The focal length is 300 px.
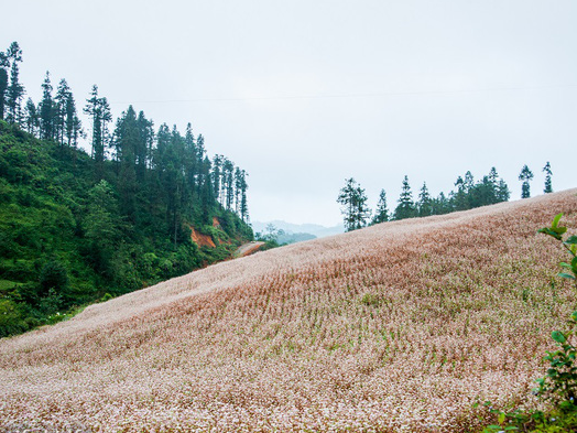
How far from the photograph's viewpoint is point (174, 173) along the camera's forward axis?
210 feet

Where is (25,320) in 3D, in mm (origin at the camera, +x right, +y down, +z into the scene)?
(-18124, 7220, 21863)

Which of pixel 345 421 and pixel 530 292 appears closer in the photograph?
pixel 345 421

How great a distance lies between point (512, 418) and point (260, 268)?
19.1 metres

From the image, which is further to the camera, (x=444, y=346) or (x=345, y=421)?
(x=444, y=346)

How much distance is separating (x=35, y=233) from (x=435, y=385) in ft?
149

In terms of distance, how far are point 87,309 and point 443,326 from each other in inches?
1054

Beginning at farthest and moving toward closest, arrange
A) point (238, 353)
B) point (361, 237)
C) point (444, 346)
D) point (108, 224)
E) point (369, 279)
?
point (108, 224)
point (361, 237)
point (369, 279)
point (238, 353)
point (444, 346)

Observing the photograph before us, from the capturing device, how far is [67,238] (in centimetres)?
4007

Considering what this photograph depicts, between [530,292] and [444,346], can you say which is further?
[530,292]

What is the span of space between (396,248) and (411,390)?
12452mm

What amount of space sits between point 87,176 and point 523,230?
223ft

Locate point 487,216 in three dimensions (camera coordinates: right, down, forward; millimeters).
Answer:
(13918, 25, 20283)

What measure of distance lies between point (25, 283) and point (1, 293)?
11.5ft

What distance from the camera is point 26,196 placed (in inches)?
1677

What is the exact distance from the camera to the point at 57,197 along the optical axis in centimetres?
4767

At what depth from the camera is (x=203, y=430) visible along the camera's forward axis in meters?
4.82

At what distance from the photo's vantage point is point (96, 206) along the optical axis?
45.0 metres

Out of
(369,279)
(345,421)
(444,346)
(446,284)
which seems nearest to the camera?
(345,421)

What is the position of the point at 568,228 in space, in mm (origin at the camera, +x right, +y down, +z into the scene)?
(13692, 606, 13950)

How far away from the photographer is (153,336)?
12.4 meters

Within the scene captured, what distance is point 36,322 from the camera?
22243 millimetres

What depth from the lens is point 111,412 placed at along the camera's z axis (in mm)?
5861
